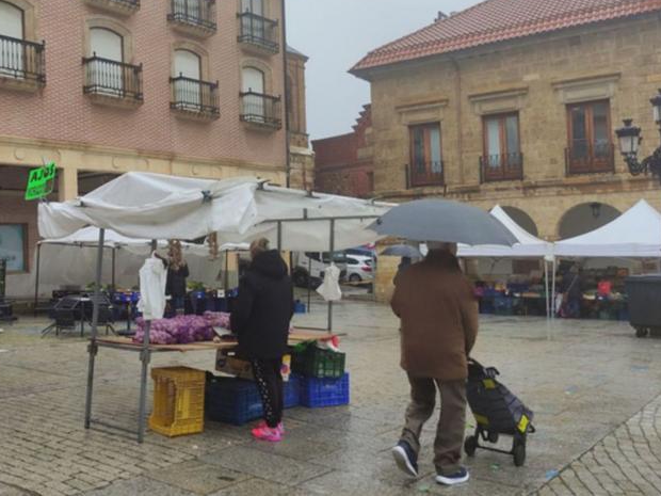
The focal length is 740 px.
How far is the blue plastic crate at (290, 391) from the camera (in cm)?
750.8
